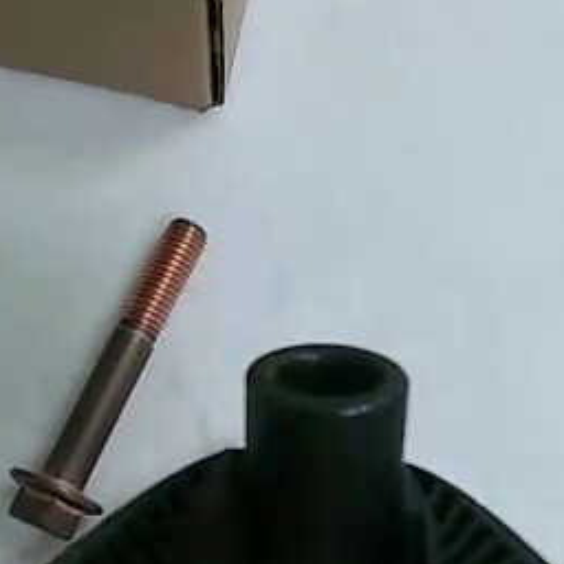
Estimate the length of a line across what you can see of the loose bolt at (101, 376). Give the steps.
Physical size ~ 6.7 cm
Edge pixels: (42, 527), (152, 250)
Apparent size = sqrt((152 - 42)**2 + (527 - 250)**2) = 298 px
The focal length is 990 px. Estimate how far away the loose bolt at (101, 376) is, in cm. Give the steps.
Depth = focal length * physical size / apparent size = 990 * 6.7 / 298 = 22.3 cm
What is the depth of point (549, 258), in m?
0.239
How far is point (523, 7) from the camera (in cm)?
25.3
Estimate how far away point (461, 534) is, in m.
0.119
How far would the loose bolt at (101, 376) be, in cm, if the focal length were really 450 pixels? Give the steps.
Depth = focal length * physical size / apparent size = 450 * 6.7 / 298 = 10.1 cm
